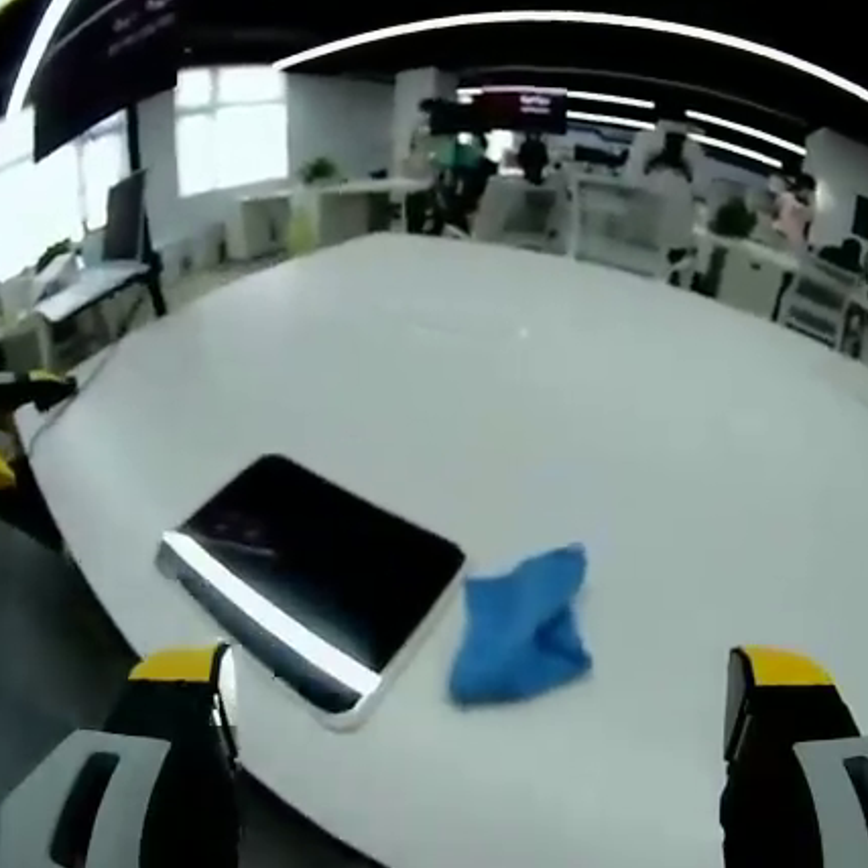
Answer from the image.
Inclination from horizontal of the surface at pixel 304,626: 0 deg
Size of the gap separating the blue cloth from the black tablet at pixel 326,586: 1.2cm
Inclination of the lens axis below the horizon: 37 deg
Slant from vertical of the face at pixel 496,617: 66 deg
